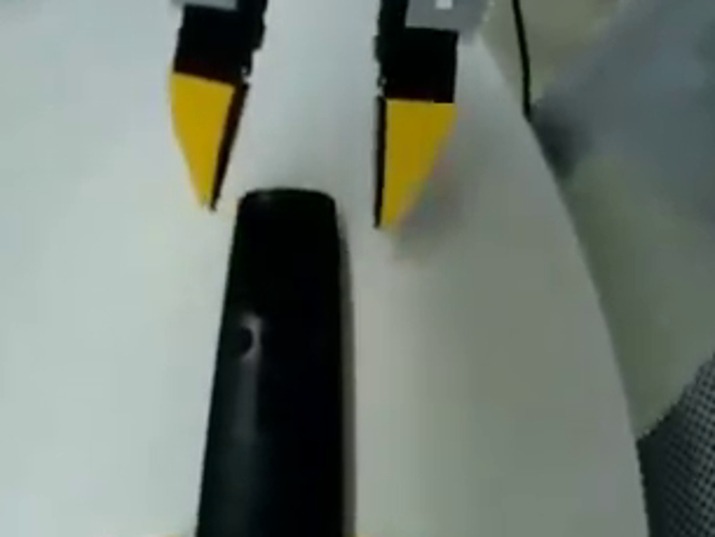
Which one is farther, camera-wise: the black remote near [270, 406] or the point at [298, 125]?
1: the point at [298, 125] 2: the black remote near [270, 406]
1
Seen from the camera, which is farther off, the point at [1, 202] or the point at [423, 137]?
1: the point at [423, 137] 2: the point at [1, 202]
2
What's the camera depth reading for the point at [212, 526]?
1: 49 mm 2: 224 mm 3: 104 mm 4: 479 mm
3
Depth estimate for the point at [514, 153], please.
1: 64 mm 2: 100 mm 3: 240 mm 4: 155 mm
3
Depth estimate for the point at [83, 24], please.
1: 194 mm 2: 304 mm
2
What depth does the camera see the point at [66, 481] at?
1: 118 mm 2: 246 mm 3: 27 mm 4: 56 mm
1
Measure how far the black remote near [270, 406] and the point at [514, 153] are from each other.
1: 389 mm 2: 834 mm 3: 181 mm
3
